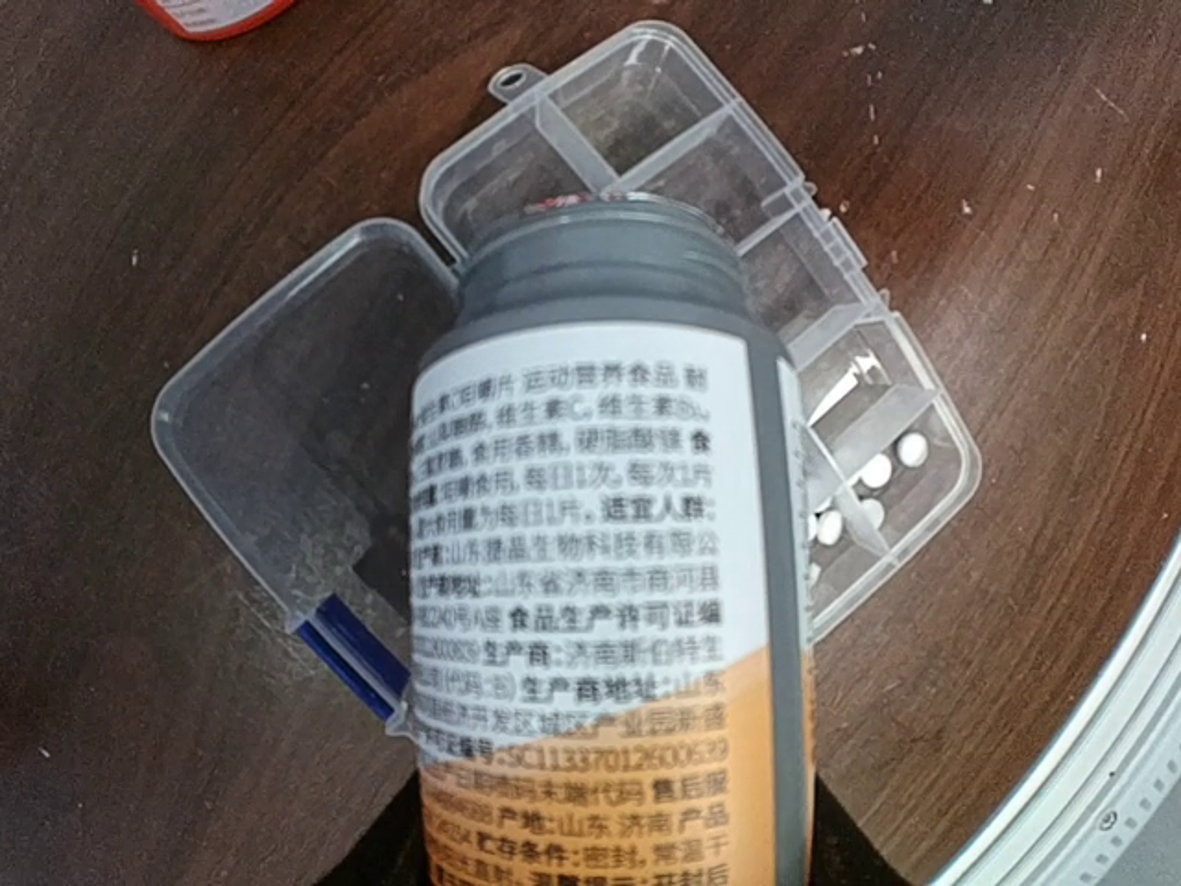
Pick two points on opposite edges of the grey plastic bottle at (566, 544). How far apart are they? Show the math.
Real size ≈ 4.2 cm
Endpoints: (413, 547), (804, 540)
Size in the image = √((804 - 413)² + (547 - 540)²) = 391 px
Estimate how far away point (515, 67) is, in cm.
11.3
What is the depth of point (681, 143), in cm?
10.9
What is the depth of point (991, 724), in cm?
16.3
